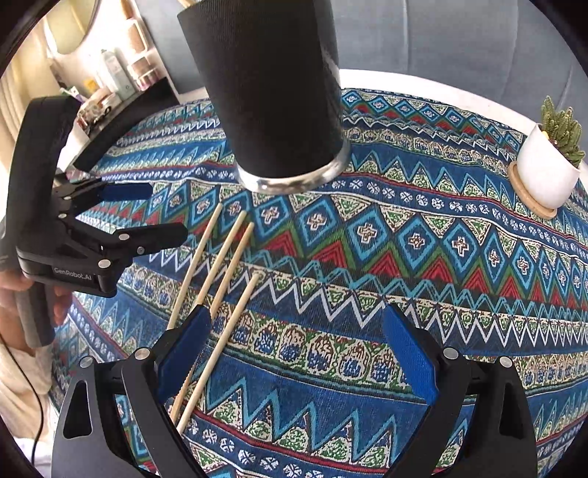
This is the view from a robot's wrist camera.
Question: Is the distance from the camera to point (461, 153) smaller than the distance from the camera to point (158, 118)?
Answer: yes

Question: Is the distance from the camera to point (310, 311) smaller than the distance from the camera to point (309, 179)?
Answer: yes

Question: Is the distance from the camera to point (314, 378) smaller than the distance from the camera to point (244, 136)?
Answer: yes

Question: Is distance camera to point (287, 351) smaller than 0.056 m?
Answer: no

